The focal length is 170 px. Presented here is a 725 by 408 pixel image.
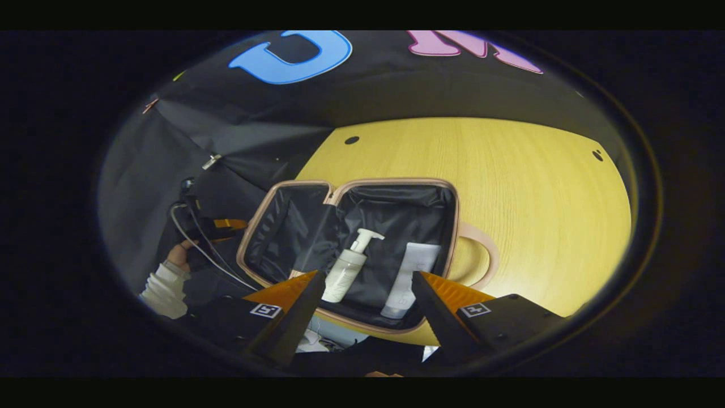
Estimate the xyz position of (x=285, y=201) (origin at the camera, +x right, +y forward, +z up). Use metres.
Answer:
(-0.198, 0.407, 0.047)

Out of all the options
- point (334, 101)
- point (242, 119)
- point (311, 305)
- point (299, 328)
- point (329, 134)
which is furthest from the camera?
point (329, 134)

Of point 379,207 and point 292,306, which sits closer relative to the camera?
point 292,306

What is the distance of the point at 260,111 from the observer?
1.165 feet

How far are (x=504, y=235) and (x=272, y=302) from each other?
37.2cm

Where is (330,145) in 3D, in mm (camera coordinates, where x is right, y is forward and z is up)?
(-123, 588, 308)

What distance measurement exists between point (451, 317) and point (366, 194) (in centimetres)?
28.3

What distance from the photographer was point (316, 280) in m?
0.130

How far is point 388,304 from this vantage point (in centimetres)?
23.7

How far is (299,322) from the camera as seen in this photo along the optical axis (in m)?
0.079

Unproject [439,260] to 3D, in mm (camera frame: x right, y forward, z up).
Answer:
(114, 230, -72)

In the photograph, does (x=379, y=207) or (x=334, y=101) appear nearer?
(x=379, y=207)

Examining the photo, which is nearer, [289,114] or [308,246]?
[308,246]

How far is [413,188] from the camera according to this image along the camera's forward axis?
28.2 centimetres

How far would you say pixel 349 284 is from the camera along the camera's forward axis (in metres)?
0.273

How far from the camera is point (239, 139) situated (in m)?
0.407

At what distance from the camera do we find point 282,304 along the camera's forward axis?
0.277 ft

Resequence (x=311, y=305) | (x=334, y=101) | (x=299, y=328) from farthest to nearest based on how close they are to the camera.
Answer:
(x=334, y=101) → (x=311, y=305) → (x=299, y=328)

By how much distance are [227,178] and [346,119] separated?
555 mm

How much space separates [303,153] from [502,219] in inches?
28.34

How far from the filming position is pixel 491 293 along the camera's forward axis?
20.5 centimetres

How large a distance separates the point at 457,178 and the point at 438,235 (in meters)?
0.176

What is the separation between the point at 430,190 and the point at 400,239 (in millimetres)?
110
